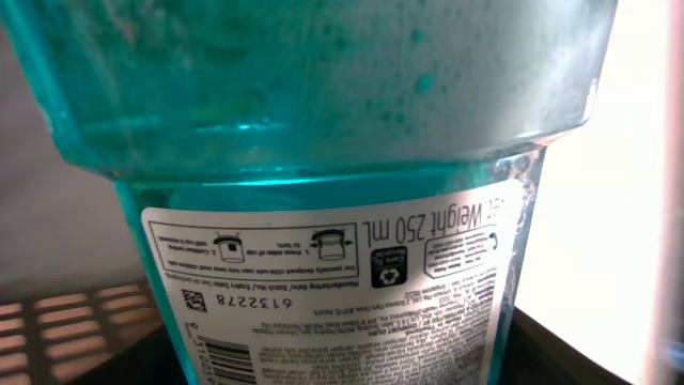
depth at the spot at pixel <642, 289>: 42 cm.
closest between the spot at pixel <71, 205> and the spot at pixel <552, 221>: The spot at pixel <71, 205>.
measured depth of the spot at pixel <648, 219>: 41 cm.
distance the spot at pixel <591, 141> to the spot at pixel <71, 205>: 57 cm.
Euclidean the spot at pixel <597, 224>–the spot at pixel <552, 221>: 5 cm.
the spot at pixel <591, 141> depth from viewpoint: 43 cm.
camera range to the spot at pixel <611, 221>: 43 cm.
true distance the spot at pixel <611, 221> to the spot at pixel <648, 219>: 3 cm.
